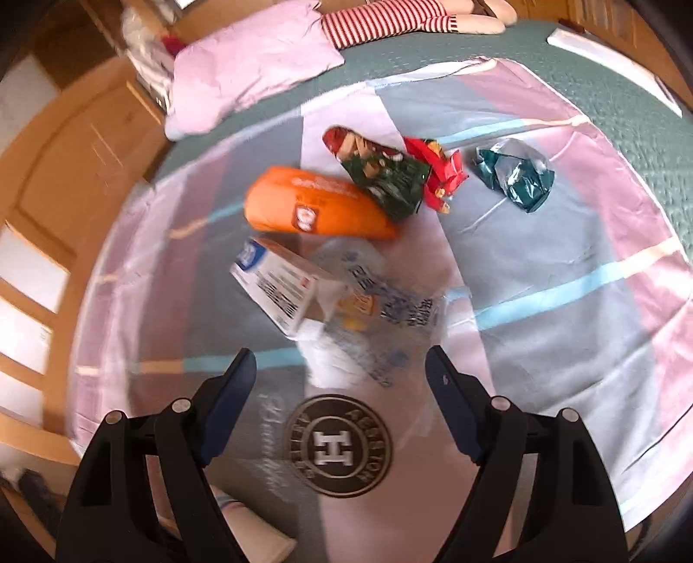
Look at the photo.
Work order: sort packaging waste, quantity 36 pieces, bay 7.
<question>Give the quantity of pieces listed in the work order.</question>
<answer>36 pieces</answer>
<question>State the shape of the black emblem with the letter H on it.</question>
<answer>Round</answer>
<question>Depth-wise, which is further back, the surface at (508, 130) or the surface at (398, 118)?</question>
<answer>surface at (398, 118)</answer>
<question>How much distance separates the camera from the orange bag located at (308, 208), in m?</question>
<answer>0.214</answer>
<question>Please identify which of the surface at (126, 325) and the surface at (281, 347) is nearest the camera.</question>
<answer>surface at (281, 347)</answer>
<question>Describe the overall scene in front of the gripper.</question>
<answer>Several wrappers and packets, including an orange one, a clear crumpled one and a small white box, lie on a striped cloth in grey, pink and blue. Behind them is a green padded seat with a pink pillow and a striped red-and-white doll-like item. Two dark gripper fingers reach in from the bottom of the view.</answer>
